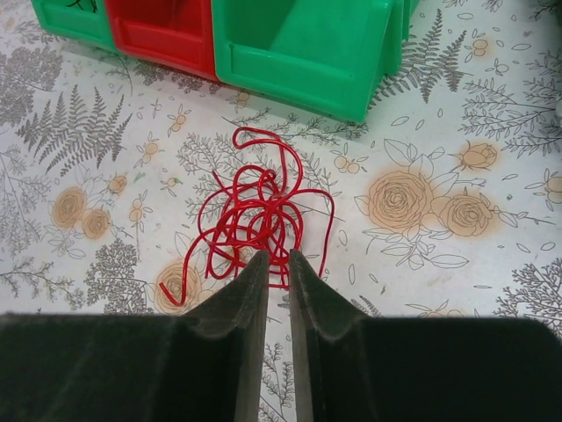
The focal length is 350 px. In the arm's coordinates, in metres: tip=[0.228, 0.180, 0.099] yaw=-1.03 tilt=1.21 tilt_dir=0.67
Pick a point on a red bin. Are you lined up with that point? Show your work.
Red bin: pixel (169, 32)
Where the gripper would land if it went straight down: (321, 283)
Gap right in the image ≈ -0.104 m
Gap up in the image ≈ 0.192 m
Image right, in the arm's axes = (cos(yaw), sin(yaw)) = (cos(-1.03), sin(-1.03)) = (0.515, -0.857)
Image up, in the arm's axes = (-sin(yaw), cos(yaw)) = (0.857, 0.515)
Move = gap right × image right + gap up × image up = -0.104 × (0.515, -0.857) + 0.192 × (0.857, 0.515) = (0.111, 0.188) m
New position = tip + move = (0.228, 0.180) + (0.111, 0.188) = (0.339, 0.368) m
Distance to move = √(0.111² + 0.188²) = 0.218 m
Lined up (within 0.02 m)? 0.218 ≥ 0.02, so no
